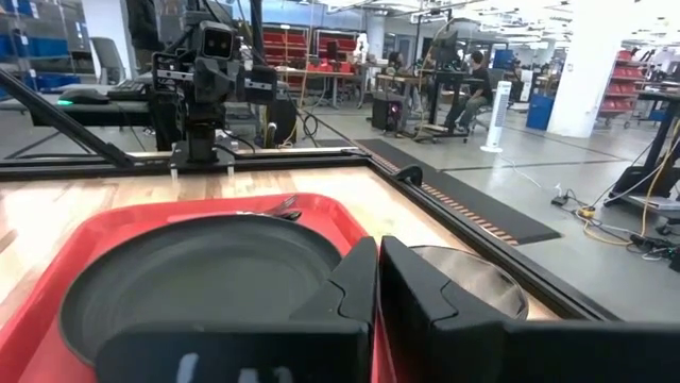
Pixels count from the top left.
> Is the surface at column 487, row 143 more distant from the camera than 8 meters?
No.
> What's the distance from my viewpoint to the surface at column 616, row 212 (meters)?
2.83 meters.
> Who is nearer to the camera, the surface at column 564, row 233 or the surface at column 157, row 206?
The surface at column 157, row 206.
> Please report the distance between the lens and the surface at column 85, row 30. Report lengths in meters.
4.76 meters.
